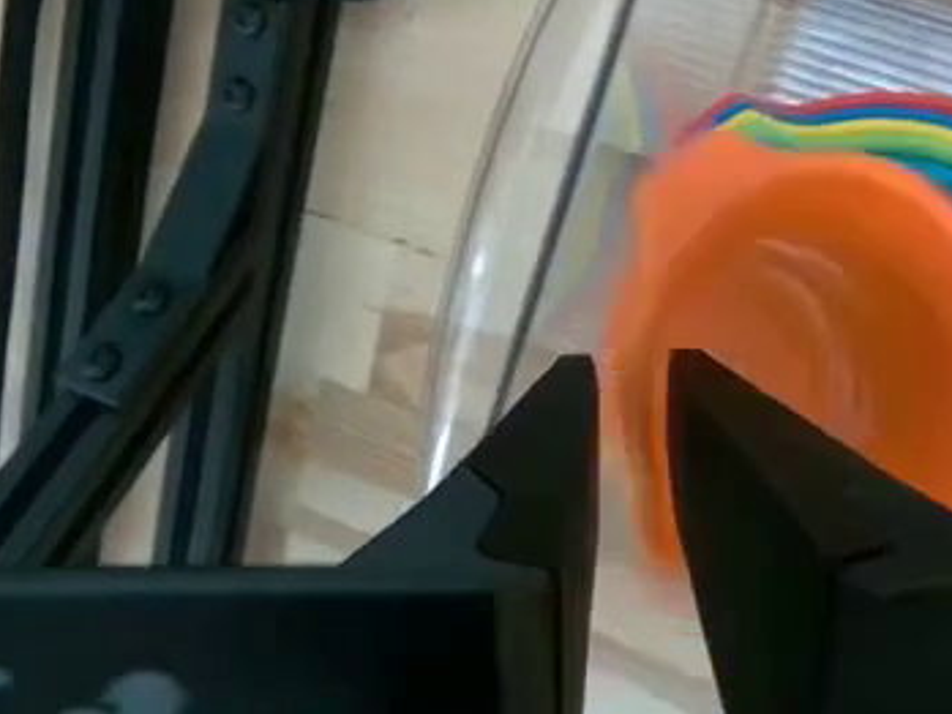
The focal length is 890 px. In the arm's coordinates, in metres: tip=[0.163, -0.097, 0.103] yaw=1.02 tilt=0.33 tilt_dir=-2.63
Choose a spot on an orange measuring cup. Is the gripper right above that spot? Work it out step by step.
Orange measuring cup: pixel (784, 279)
Going straight down, the gripper lands at: (728, 227)
Gap right in the picture ≈ 0.017 m
Gap up in the picture ≈ 0.005 m (as if seen from straight overhead; perspective puts the point's pixel below the landing spot)
Picture right, in the arm's axes = (cos(yaw), sin(yaw)) = (cos(1.02), sin(1.02)) = (0.523, 0.852)
Picture up, in the arm's axes = (-sin(yaw), cos(yaw)) = (-0.852, 0.523)
Move = gap right × picture right + gap up × picture up = 0.017 × (0.523, 0.852) + 0.005 × (-0.852, 0.523) = (0.005, 0.017) m
Goal = tip + move = (0.163, -0.097) + (0.005, 0.017) = (0.168, -0.080) m
Distance to move = √(0.005² + 0.017²) = 0.018 m
Lined up (within 0.02 m)? 0.018 < 0.02, so yes
